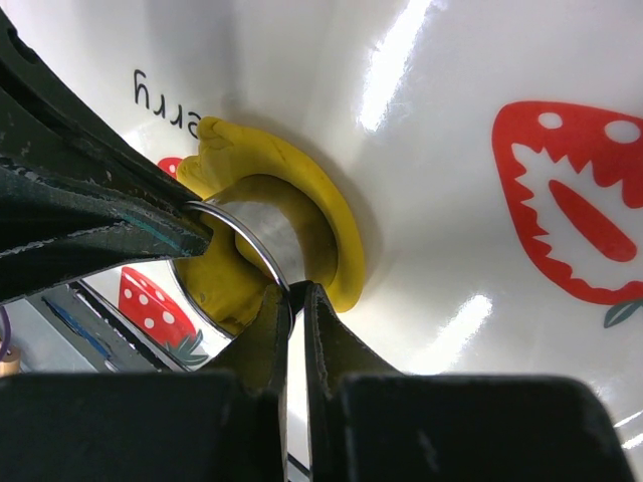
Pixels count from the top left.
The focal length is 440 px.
I wonder if pixel (25, 303) is further away from the camera than pixel (621, 394). Write 1 for yes and 0 for no. -> 1
Where along the depth axis is pixel (179, 286), counting from the camera? (Unit: millimetres) A rough figure will do. Don't use digits. -> One hundred sixty-seven millimetres
please estimate depth for pixel (91, 366)
(Unit: millimetres) A rough figure will do. Don't use digits. -> Four hundred forty-nine millimetres
Note to self: check how much farther pixel (328, 239) is from the camera than pixel (198, 396). (Unit: millimetres) A rough figure will do. Don't use digits. -> One hundred seventeen millimetres
